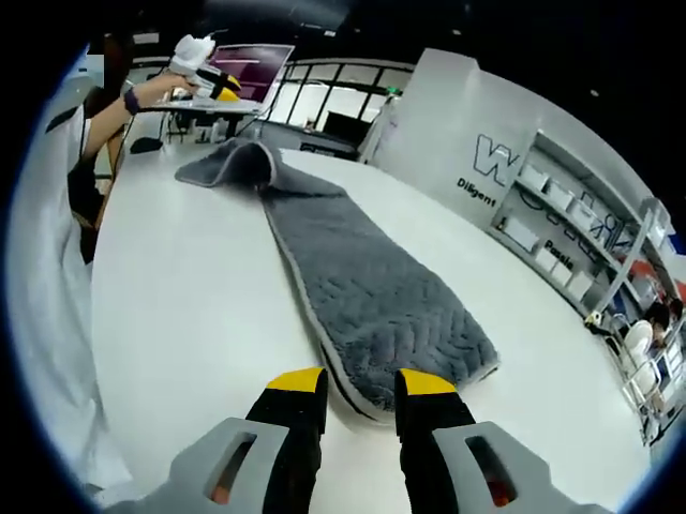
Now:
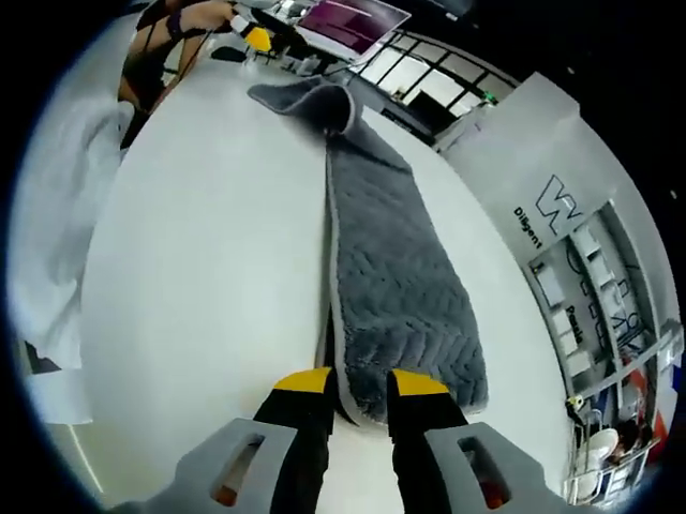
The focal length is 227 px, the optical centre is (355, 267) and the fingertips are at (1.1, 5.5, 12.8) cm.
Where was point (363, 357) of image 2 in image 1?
[360, 364]
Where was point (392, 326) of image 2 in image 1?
[377, 329]
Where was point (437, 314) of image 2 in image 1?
[415, 303]
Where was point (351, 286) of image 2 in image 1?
[327, 311]
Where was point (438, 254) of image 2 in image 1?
[398, 253]
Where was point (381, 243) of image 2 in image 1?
[341, 266]
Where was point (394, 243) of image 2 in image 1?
[354, 260]
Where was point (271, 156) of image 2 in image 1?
[217, 228]
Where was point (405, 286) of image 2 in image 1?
[377, 293]
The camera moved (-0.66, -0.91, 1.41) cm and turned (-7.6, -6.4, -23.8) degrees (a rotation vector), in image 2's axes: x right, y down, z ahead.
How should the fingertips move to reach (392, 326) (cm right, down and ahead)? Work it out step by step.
Match in image 1: (377, 329)
Lens distortion: small
With the camera's turn undone = (377, 329) rotated by (7.6, 6.4, 23.8) degrees = (381, 308)
Disparity in y = 308 - 326 = -18 px
Pixels from centre = 308 - 267 = 41 px
Depth = (focal length * move down - pixels from centre * move ahead) / disparity = (227 * (-0.91) - 41 * 1.41) / (-18) = (-206.57 - 57.81) / (-18) = -264.38 / (-18) = 14.7 cm
Right of the camera ~ 2.5 cm
Down from the camera ~ 4.0 cm
Offset = (right, down, depth) - fingertips = (2.5, 4.0, 14.7) - (1.1, 5.5, 12.8) = (1.4, -1.5, 1.9) cm
Between the fingers? no
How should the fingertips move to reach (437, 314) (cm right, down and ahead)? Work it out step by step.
Match in image 1: (415, 303)
Lens distortion: small
With the camera's turn undone = (415, 303) rotated by (7.6, 6.4, 23.8) degrees = (427, 301)
Disparity in y = 301 - 314 = -13 px
Pixels from centre = 301 - 267 = 34 px
Depth = (focal length * move down - pixels from centre * move ahead) / disparity = (227 * (-0.91) - 34 * 1.41) / (-13) = (-206.57 - 47.94) / (-13) = -254.51 / (-13) = 19.6 cm
Right of the camera ~ 7.5 cm
Down from the camera ~ 4.3 cm
Offset = (right, down, depth) - fingertips = (7.5, 4.3, 19.6) - (1.1, 5.5, 12.8) = (6.4, -1.2, 6.8) cm
Between the fingers? no
